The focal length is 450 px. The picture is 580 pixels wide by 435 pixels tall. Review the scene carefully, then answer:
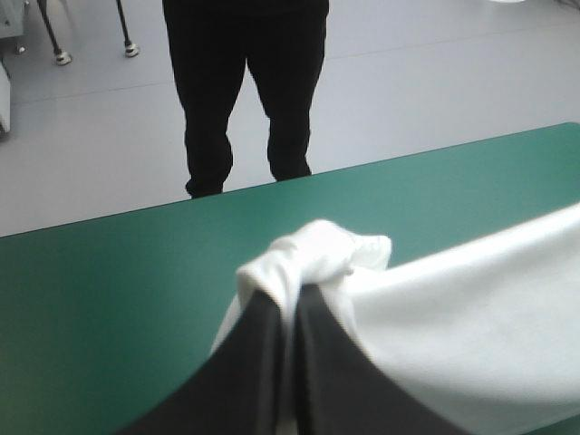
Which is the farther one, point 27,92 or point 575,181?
point 27,92

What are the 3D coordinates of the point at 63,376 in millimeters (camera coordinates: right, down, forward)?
(-248, 202, 504)

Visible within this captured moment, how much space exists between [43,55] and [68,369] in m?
2.56

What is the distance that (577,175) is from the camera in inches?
29.65

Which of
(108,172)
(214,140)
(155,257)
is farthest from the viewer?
(108,172)

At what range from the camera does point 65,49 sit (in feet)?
8.62

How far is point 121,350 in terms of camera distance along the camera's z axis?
0.53 m

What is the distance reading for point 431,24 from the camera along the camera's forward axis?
2.74m

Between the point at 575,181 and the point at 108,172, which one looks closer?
the point at 575,181

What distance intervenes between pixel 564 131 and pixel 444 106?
1385 millimetres

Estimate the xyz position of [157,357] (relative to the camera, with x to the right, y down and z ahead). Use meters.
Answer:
(-0.150, 0.188, 0.522)

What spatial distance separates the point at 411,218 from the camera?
67.7 centimetres

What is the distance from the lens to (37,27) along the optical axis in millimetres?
2796

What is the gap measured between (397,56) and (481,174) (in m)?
1.90

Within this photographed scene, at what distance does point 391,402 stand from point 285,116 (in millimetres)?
1242

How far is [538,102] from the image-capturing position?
2.20m

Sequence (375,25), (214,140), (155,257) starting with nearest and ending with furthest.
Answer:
(155,257) < (214,140) < (375,25)

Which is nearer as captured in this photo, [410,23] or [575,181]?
[575,181]

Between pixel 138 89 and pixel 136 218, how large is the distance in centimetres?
189.0

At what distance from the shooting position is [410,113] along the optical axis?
2115 mm

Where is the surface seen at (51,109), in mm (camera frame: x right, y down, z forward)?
(-1160, -425, 2231)

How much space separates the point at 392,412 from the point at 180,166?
196.1cm

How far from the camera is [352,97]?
2199 mm
